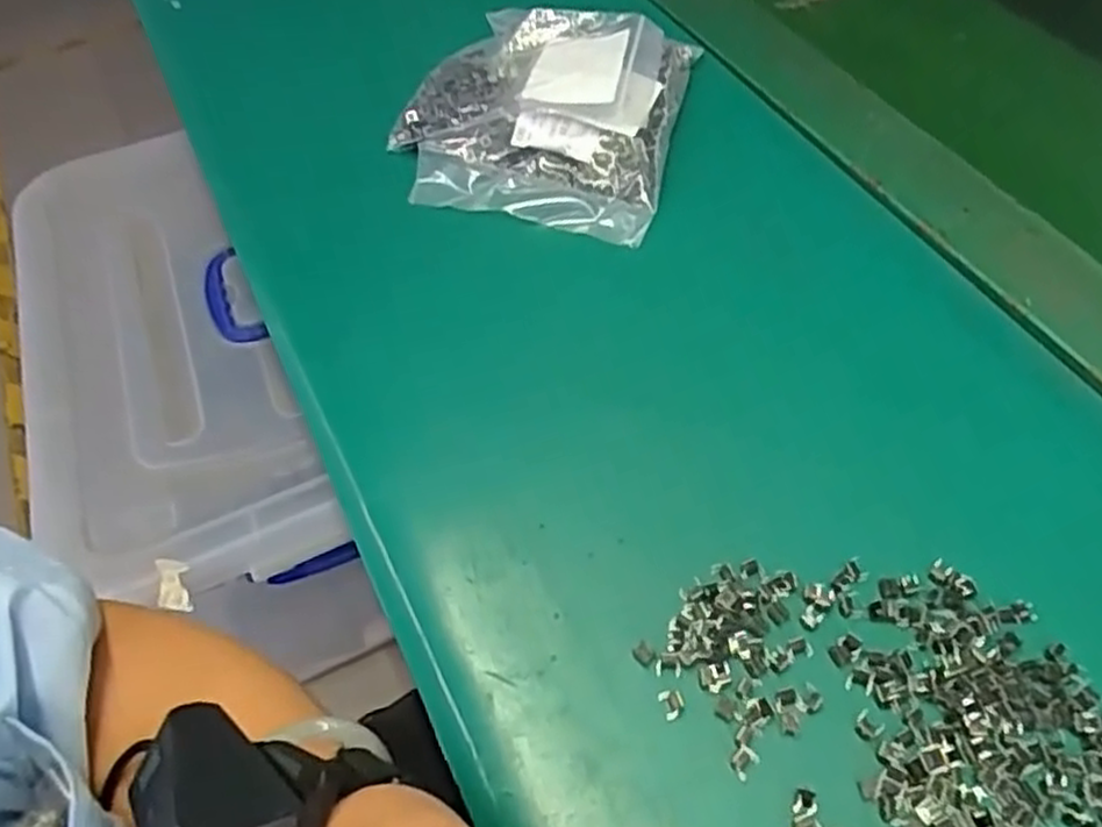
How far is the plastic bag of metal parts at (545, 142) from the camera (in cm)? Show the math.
Endpoints: (395, 120), (664, 174)
Actual size: about 15.1 cm
Size in the image = sqrt((664 - 395)^2 + (174 - 120)^2) = 274 px
Focal length: about 830 px
Distance from the camera = focal length * actual size / size in the image = 830 * 15.1 / 274 = 45.7 cm
